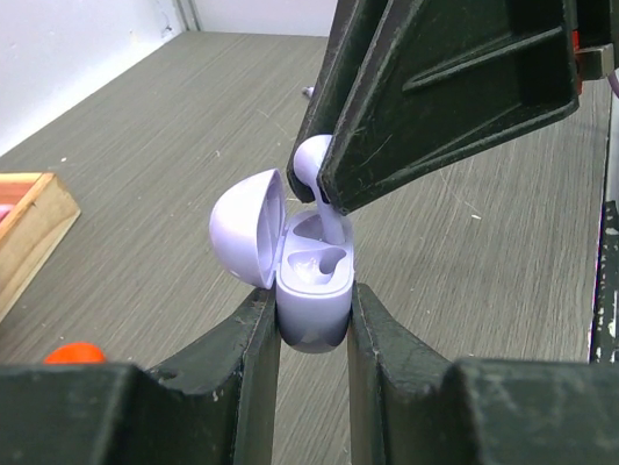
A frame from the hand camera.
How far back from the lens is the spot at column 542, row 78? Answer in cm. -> 13.1 centimetres
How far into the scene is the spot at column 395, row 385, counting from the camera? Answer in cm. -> 6.6 centimetres
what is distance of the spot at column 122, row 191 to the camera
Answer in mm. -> 508 millimetres
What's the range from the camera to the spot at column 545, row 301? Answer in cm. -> 32.3 centimetres
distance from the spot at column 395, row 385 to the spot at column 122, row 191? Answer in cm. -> 49.9 centimetres
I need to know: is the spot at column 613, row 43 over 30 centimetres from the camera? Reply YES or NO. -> NO
